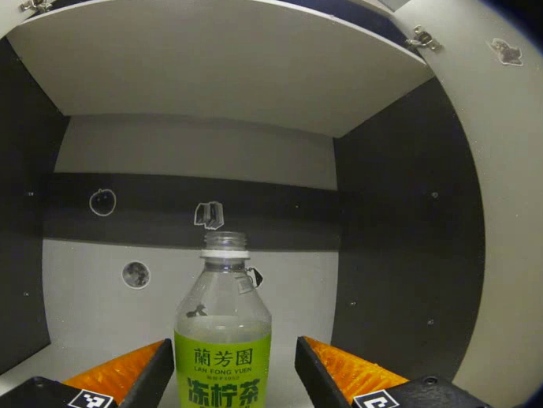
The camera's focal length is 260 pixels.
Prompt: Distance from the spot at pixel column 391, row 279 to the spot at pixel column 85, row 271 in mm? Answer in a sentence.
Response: The spot at pixel column 85, row 271 and the spot at pixel column 391, row 279 sit about 413mm from each other.

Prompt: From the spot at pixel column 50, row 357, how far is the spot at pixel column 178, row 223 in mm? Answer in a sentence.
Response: The spot at pixel column 50, row 357 and the spot at pixel column 178, row 223 sit about 321mm from each other.

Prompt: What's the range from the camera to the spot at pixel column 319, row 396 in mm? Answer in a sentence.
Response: The camera sees the spot at pixel column 319, row 396 at a depth of 85mm.

